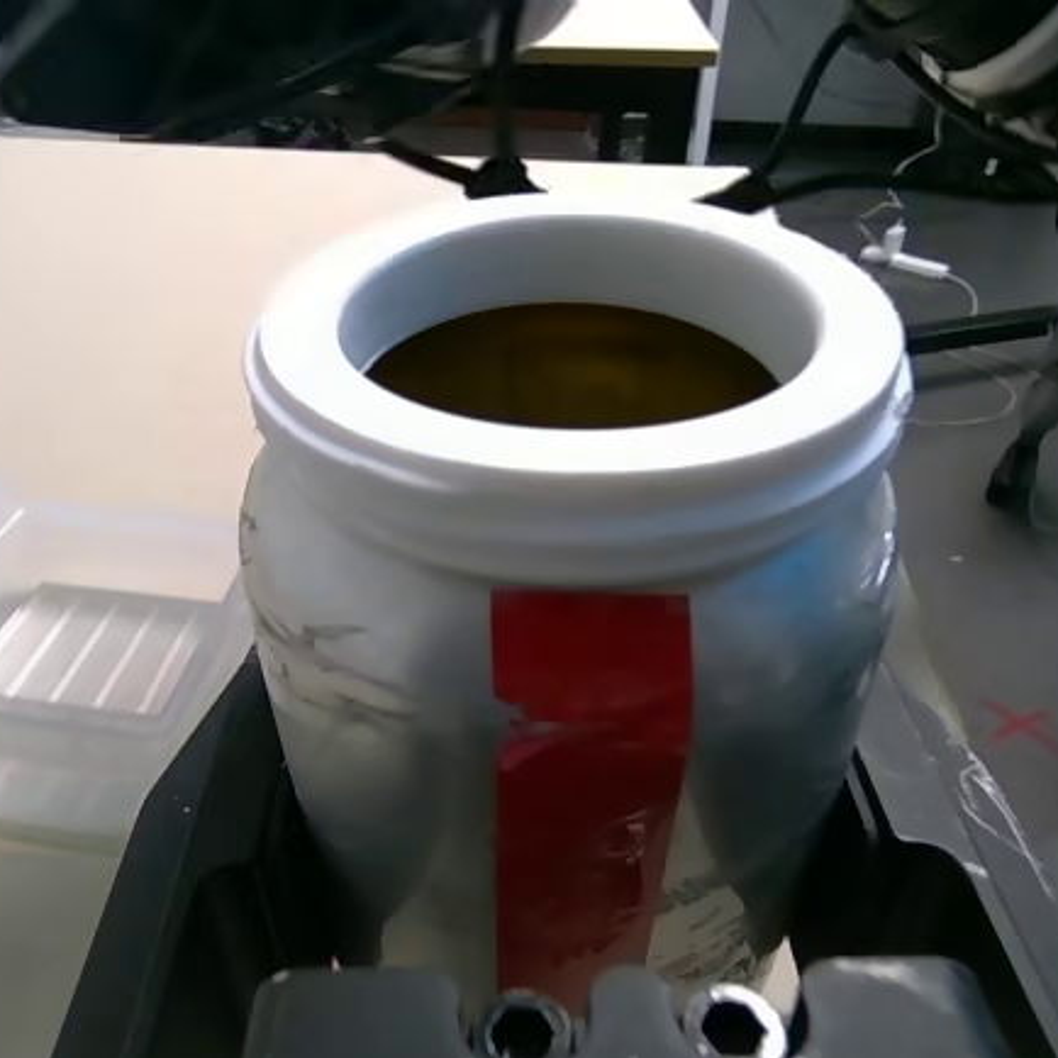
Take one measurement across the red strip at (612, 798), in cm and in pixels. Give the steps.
Real size ≈ 1.4 cm
Endpoints: (499, 800), (679, 797)
Apparent size = √((679 − 499)² + (800 − 797)²) = 180 px
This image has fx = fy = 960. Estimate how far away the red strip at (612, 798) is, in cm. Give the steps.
Depth = focal length × real size ÷ apparent size = 960 × 1.4 ÷ 180 = 7.5 cm
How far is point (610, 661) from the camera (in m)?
0.070
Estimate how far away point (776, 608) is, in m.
0.072
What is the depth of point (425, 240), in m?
0.092
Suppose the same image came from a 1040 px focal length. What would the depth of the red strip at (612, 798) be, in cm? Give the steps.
Depth = focal length × real size ÷ apparent size = 1040 × 1.4 ÷ 180 = 8.1 cm
